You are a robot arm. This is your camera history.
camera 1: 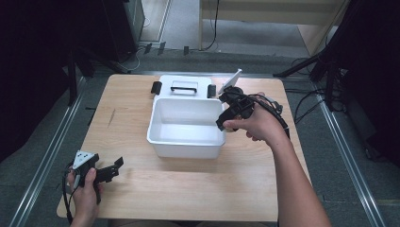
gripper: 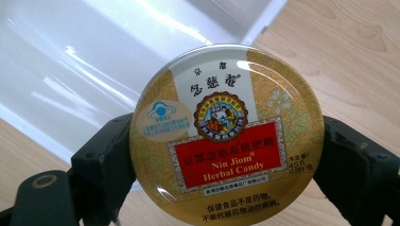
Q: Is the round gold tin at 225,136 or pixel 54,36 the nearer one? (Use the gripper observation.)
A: round gold tin at 225,136
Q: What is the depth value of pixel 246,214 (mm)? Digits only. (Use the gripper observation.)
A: 76
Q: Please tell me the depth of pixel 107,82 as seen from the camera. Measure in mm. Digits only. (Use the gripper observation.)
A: 251
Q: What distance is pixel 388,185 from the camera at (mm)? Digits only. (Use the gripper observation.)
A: 61
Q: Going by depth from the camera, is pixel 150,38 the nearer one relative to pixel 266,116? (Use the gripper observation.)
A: no
